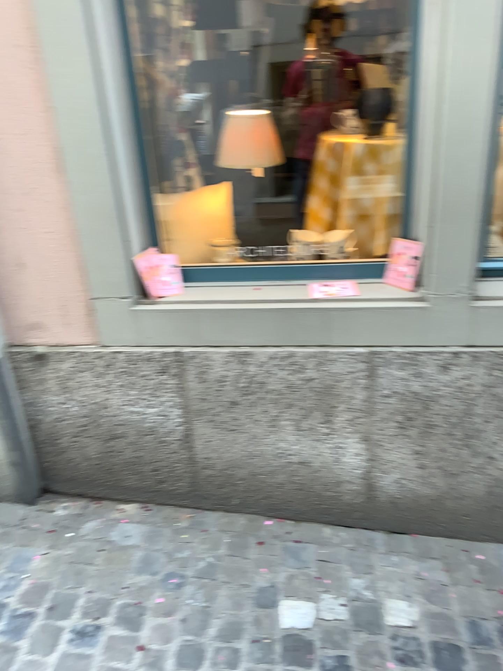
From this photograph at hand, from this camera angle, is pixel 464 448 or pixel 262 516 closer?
pixel 464 448

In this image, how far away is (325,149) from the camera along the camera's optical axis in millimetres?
2104

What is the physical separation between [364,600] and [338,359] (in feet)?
2.50

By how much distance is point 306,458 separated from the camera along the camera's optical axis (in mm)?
1948

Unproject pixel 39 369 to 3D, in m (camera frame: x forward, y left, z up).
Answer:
(1.96, 0.74, -0.15)

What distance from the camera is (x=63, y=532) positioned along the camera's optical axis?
1.98 m

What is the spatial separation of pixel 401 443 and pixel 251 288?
723mm

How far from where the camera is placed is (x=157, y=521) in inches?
80.1

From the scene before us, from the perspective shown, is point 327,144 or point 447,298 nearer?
point 447,298

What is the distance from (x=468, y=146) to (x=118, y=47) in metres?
1.02

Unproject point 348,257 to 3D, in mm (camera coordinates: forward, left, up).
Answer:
(2111, -373, 271)

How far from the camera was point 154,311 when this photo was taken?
5.97 ft

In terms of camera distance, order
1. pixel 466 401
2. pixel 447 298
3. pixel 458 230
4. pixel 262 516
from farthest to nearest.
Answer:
pixel 262 516 > pixel 466 401 > pixel 447 298 > pixel 458 230

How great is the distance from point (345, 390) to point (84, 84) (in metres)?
1.21

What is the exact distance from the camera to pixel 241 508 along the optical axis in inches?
81.5

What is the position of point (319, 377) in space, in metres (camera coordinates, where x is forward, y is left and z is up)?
(1.82, -0.23, -0.16)

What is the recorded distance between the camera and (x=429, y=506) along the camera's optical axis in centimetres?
196

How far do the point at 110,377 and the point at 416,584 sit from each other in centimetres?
123

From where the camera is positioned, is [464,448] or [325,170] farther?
[325,170]

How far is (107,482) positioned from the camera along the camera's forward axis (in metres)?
2.11

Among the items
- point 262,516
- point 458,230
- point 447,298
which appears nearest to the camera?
point 458,230

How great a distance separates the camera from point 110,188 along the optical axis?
5.49 feet

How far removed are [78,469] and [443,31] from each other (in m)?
1.86
